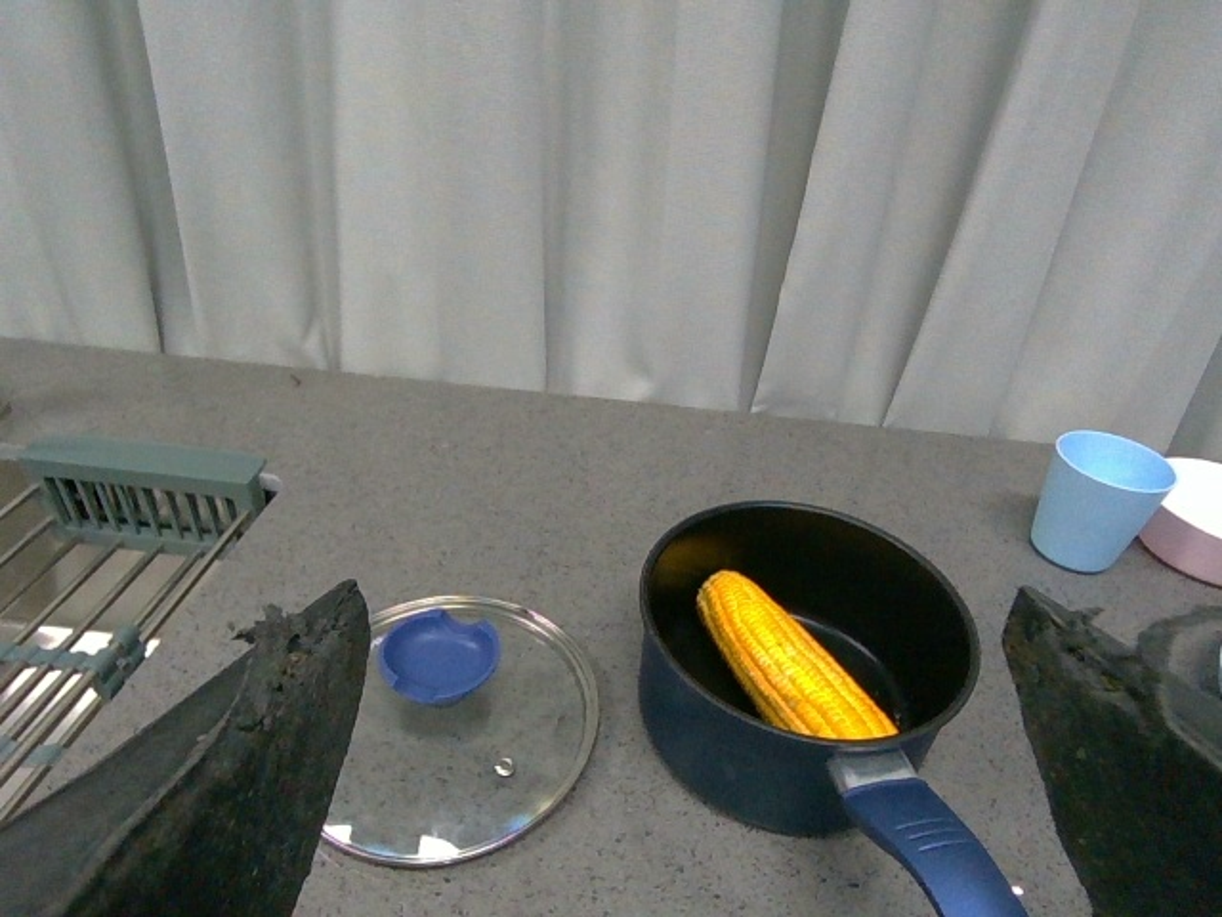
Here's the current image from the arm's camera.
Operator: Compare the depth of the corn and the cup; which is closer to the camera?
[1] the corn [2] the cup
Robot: 1
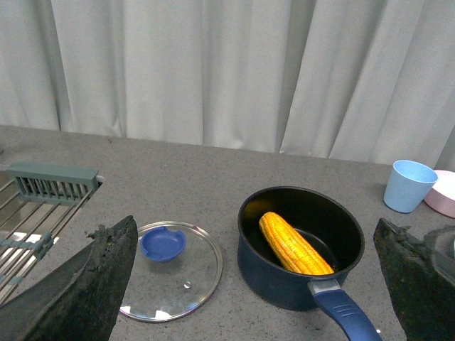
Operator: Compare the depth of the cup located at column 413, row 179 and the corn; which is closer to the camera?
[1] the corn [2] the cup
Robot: 1
